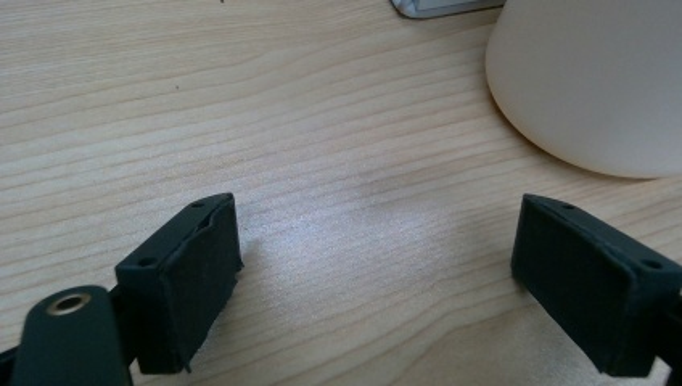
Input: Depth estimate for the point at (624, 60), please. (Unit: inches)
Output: about 3.3in
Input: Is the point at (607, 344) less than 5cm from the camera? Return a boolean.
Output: false
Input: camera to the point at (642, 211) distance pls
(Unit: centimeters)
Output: about 11.0cm
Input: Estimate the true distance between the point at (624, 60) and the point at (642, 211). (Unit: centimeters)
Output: about 5.3cm
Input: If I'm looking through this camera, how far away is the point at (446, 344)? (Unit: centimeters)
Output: about 9.2cm
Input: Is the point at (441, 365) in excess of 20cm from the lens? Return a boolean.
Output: false
